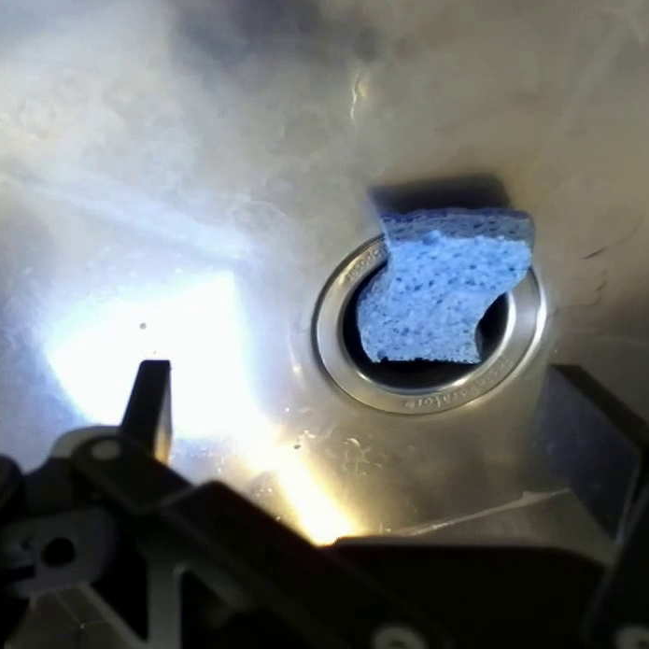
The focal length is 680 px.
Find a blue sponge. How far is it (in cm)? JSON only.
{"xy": [458, 250], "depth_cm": 30.8}
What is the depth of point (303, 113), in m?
0.30
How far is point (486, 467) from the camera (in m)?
0.41
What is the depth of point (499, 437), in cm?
39.6
